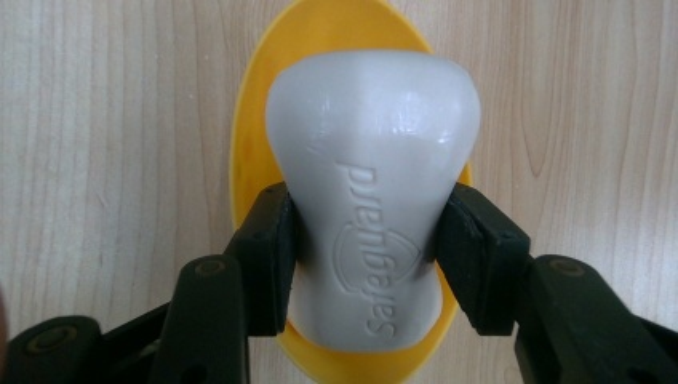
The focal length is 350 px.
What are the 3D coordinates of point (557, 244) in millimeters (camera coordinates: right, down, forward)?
(114, 27, 179)

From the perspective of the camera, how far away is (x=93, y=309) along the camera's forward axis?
15.0 centimetres

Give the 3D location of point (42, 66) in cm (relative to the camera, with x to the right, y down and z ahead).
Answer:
(-12.4, -5.3, 14.5)

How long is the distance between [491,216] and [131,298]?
151 mm

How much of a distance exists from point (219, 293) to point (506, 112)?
164 millimetres

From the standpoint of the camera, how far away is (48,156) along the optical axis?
5.75 inches

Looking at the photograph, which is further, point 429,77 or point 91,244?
point 91,244

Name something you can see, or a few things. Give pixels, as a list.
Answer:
- yellow oval soap dish (255, 160)

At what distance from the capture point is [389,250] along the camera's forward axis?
8.3 cm

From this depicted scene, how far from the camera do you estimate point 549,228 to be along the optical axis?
17.9 centimetres

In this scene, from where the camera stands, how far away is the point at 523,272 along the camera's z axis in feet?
0.234

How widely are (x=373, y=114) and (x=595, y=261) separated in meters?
0.177

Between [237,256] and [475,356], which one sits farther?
[475,356]

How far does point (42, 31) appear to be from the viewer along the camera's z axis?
14.5 cm

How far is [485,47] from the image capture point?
0.172 m

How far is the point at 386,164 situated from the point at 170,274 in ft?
0.404

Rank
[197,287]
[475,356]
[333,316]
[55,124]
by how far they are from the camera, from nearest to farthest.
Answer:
1. [197,287]
2. [333,316]
3. [55,124]
4. [475,356]

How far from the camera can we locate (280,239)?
0.076 metres
